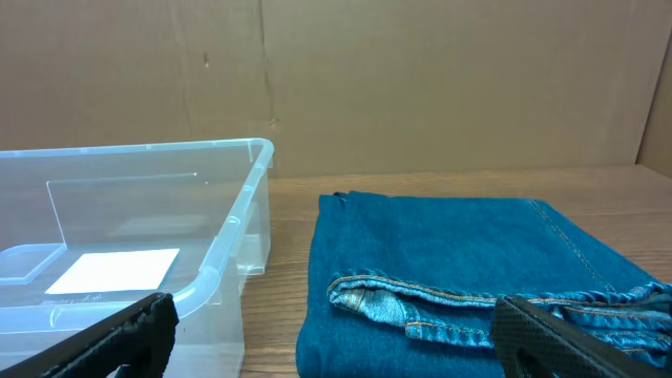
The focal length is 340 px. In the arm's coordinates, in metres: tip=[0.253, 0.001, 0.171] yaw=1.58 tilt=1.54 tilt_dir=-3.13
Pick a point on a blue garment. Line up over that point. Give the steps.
Blue garment: at (418, 258)
Going straight down, the gripper lands: below the picture
Gap right in the picture: about 0.076 m
Gap up in the picture: about 0.197 m
Picture right, in the arm's axes = (cos(yaw), sin(yaw)) = (cos(1.58), sin(1.58)) = (-0.009, 1.000)
Picture up, in the arm's axes = (-sin(yaw), cos(yaw)) = (-1.000, -0.009)
Move = gap right * picture right + gap up * picture up = 0.076 * (-0.009, 1.000) + 0.197 * (-1.000, -0.009) = (-0.198, 0.074) m
Target = tip + move = (0.253, 0.001) + (-0.198, 0.074) = (0.055, 0.075) m
Length of the move = sqrt((-0.198)^2 + 0.074^2) = 0.211 m
Lined up already (within 0.02 m)? 0.211 >= 0.02, so no
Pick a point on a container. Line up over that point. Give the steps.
Container: at (160, 203)
Going straight down, the gripper lands: below the picture
Gap right in the picture: about -0.230 m
Gap up in the picture: about 0.311 m
Picture right, in the arm's axes = (cos(yaw), sin(yaw)) = (cos(1.58), sin(1.58)) = (-0.009, 1.000)
Picture up, in the arm's axes = (-sin(yaw), cos(yaw)) = (-1.000, -0.009)
Move = gap right * picture right + gap up * picture up = -0.230 * (-0.009, 1.000) + 0.311 * (-1.000, -0.009) = (-0.309, -0.233) m
Target = tip + move = (0.253, 0.001) + (-0.309, -0.233) = (-0.056, -0.232) m
Length of the move = sqrt((-0.309)^2 + (-0.233)^2) = 0.387 m
Lined up already (within 0.02 m)? 0.387 >= 0.02, so no
